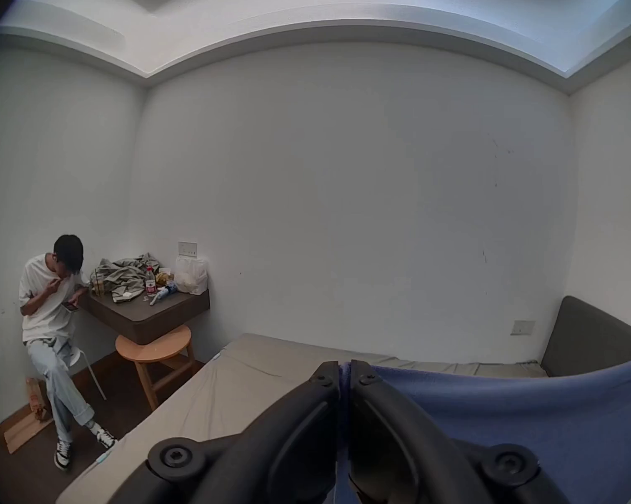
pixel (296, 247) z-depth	1.28 meters
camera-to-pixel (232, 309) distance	1.45 meters
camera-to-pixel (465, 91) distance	0.93 meters
